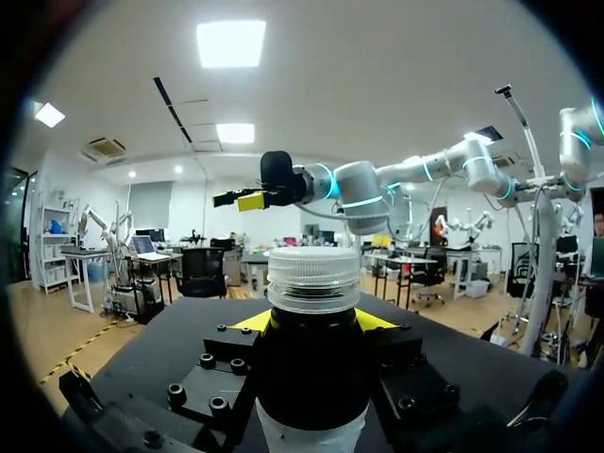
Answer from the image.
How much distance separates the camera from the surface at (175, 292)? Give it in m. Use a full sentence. In camera coordinates, the surface at (175, 292) has a depth of 2.30 metres.
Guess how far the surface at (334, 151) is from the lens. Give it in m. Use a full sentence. The camera's distance to the surface at (334, 151) comes out to 2.88 metres.
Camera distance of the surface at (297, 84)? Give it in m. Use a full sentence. The range from the camera to the surface at (297, 84) is 1.44 metres.
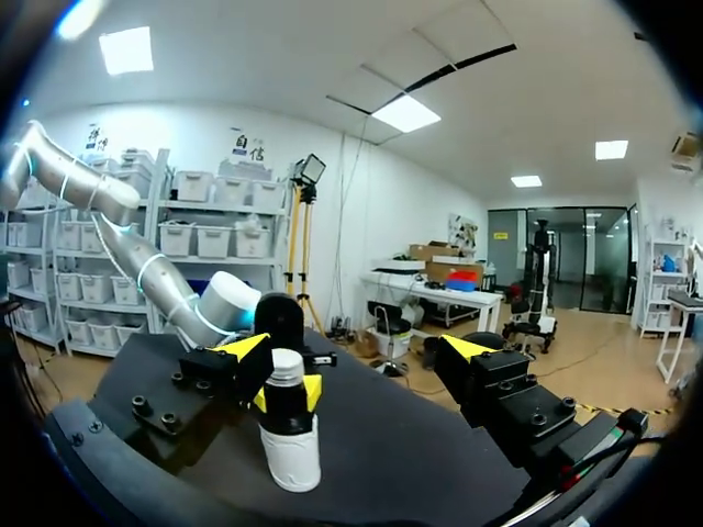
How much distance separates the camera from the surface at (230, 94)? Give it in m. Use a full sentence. In camera coordinates, the surface at (230, 94) has a depth of 1.53 metres.
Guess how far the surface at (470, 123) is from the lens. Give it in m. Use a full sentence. The camera's distance to the surface at (470, 123) comes out to 1.93 metres.
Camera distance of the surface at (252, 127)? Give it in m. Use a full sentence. The range from the camera to the surface at (252, 127) is 1.91 metres.
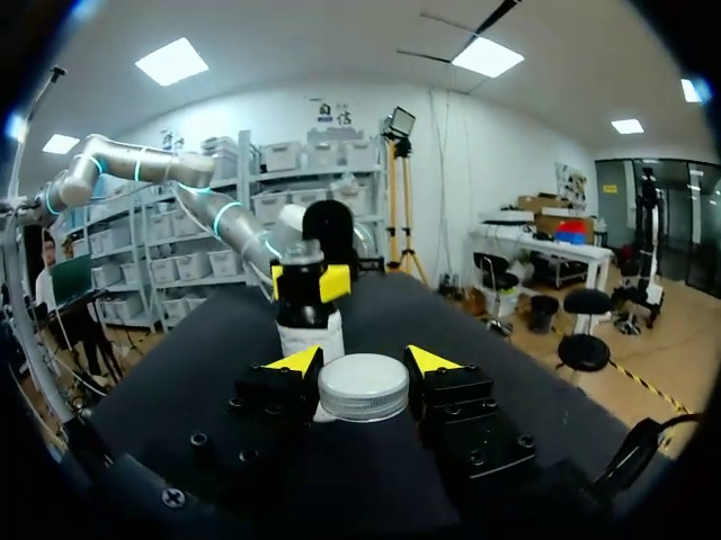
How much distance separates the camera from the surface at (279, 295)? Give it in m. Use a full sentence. In camera coordinates, the surface at (279, 295) has a depth of 0.20 metres.
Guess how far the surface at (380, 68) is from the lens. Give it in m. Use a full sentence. The camera's distance to the surface at (380, 68) comes out to 1.72 metres.
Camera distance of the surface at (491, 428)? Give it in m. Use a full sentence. The range from the camera to the surface at (491, 428) is 0.05 metres.
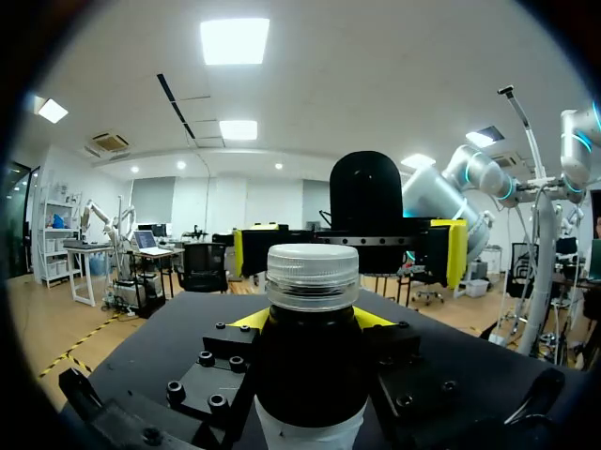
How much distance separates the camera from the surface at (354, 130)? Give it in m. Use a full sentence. In camera coordinates, the surface at (354, 130) has a depth of 2.29 metres.
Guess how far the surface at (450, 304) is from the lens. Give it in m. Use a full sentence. The camera's distance to the surface at (450, 304) comes out to 2.45 metres.
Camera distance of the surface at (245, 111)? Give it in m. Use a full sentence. The range from the camera to the surface at (245, 111) is 1.82 metres.
